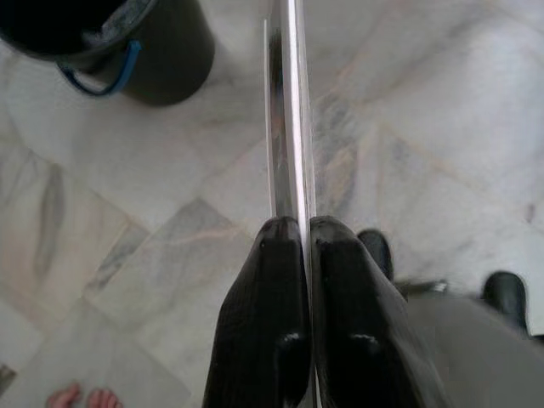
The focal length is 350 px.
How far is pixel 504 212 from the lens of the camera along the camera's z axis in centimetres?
64.1

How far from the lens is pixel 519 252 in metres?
0.631

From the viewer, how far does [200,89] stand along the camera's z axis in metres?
0.763

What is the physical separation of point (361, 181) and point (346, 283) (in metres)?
0.642

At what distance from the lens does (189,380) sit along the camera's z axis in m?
0.720

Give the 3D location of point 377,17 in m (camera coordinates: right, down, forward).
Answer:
(0.214, -0.390, 0.714)

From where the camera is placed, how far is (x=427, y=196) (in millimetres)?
665

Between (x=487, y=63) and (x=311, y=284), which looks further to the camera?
(x=487, y=63)

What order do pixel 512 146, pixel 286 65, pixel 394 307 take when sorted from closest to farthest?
pixel 394 307 → pixel 286 65 → pixel 512 146

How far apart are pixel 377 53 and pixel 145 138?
1.753 feet

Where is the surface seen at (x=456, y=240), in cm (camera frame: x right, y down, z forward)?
(34.3, 7.0, 65.0)

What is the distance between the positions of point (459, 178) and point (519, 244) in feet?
0.524

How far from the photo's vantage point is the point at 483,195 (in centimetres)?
65.0

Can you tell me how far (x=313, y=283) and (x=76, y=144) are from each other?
2.935ft

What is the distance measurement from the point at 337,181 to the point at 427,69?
0.293 meters

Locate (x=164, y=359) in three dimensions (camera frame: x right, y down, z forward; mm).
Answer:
(-235, 331, 727)

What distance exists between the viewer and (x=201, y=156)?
747mm

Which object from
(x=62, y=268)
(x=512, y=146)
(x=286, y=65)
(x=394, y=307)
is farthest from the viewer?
(x=62, y=268)

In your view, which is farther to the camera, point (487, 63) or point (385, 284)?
point (487, 63)

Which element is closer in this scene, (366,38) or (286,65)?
(286,65)

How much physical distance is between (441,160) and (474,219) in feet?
0.421

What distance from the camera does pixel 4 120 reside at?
0.856 metres

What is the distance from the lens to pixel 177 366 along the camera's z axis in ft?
2.374
